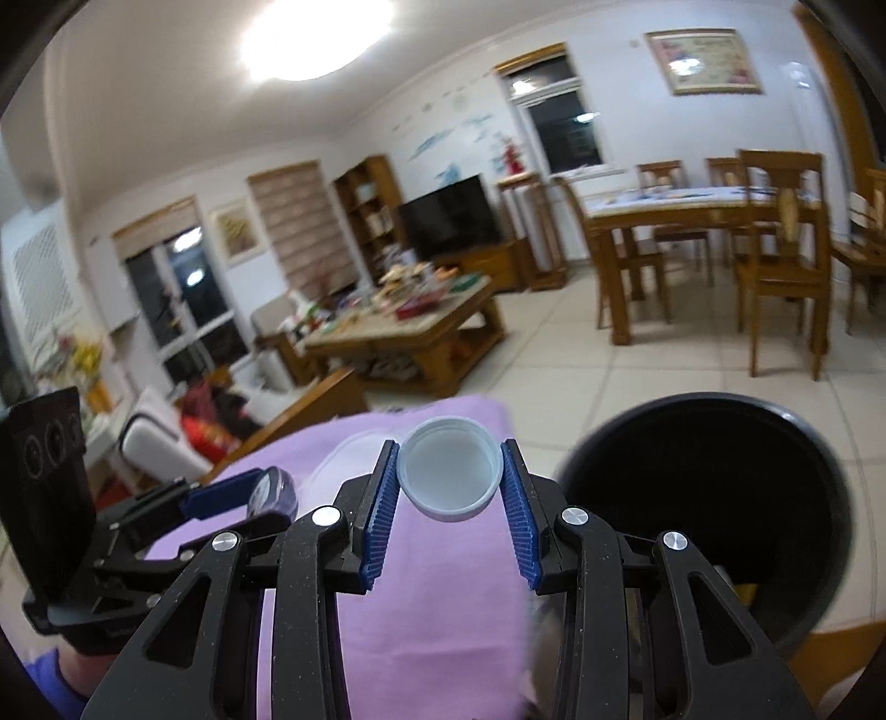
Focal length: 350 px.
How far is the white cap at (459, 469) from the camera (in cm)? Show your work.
Actual size: about 3.6 cm
Edges: (397, 469), (502, 469)
Size in pixels = 502 - 397 = 105 px
Depth = focal length * actual size / size in pixels = 350 * 3.6 / 105 = 12.0 cm
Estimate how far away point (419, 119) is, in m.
3.359
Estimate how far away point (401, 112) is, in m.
3.396
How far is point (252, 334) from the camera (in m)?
3.492
